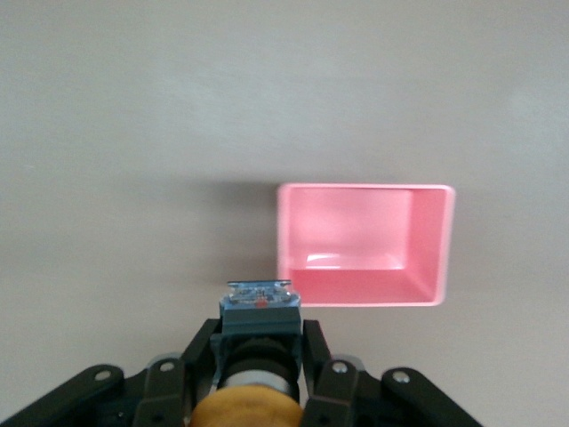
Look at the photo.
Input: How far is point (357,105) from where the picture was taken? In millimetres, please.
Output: The range from the camera to point (357,105) is 339 mm.
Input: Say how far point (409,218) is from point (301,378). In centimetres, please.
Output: The vector from point (409,218) to point (301,378) has a length of 19.0 cm.
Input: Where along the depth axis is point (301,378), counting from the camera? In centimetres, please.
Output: In camera coordinates, point (301,378) has a depth of 27.6 cm.
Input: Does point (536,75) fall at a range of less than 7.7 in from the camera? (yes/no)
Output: No
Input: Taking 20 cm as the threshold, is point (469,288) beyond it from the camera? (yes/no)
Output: Yes
